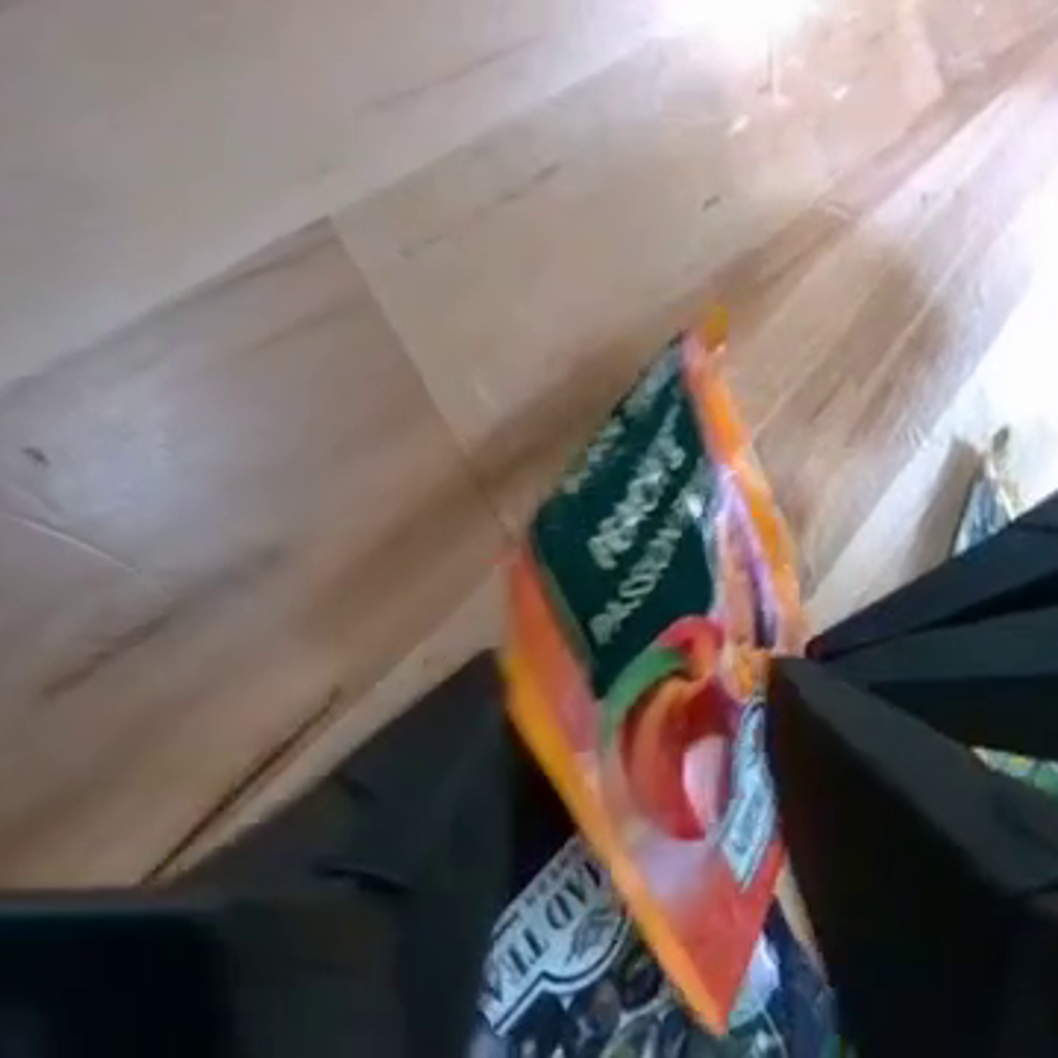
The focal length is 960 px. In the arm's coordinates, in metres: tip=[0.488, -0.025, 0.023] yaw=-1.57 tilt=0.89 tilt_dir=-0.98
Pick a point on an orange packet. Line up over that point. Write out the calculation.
Orange packet: at (659, 700)
Where the gripper would land: (654, 702)
Gap right in the image ≈ 0.001 m
Gap up in the image ≈ 0.000 m
Image right, in the arm's axes = (cos(yaw), sin(yaw)) = (cos(-1.57), sin(-1.57)) = (0.001, -1.000)
Image up, in the arm's axes = (-sin(yaw), cos(yaw)) = (1.000, 0.001)
Move = gap right × image right + gap up × image up = 0.001 × (0.001, -1.000) + 0.000 × (1.000, 0.001) = (0.000, -0.001) m
New position = tip + move = (0.488, -0.025) + (0.000, -0.001) = (0.488, -0.026) m
Distance to move = √(0.000² + (-0.001)²) = 0.001 m
Lined up already (within 0.02 m)? 0.001 < 0.02, so yes
